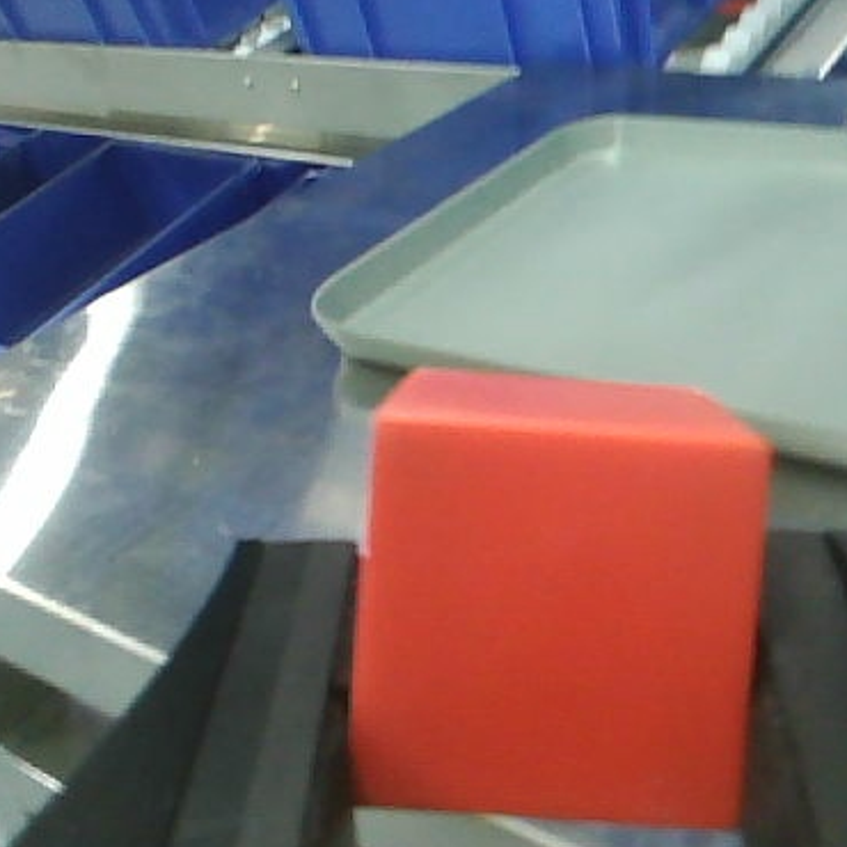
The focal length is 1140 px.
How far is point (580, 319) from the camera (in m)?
0.428
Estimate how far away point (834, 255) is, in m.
0.446
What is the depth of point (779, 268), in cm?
44.3
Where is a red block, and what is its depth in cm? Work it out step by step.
Position in the image: (557, 589)
Opposite edges: (359, 583), (756, 616)
Apparent span = √((756 - 359)² + (616 - 583)²) = 398 px
True span ≈ 3.3 cm
Depth = focal length · true span / apparent span = 1140 · 3.3 / 398 = 9.5 cm
